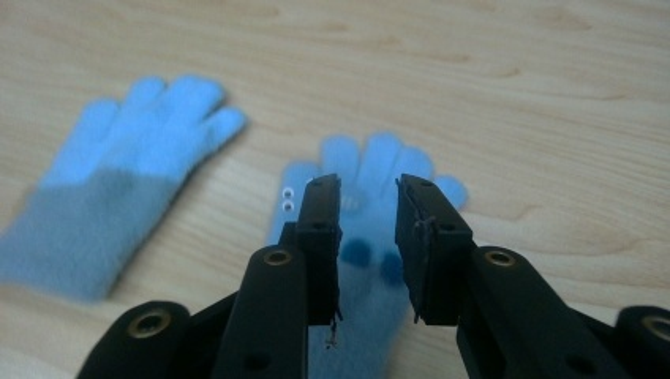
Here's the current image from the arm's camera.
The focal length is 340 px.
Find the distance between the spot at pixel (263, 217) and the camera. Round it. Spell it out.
seventeen centimetres
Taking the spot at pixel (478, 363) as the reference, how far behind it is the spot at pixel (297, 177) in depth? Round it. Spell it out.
twelve centimetres
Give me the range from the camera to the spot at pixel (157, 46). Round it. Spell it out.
twenty-two centimetres
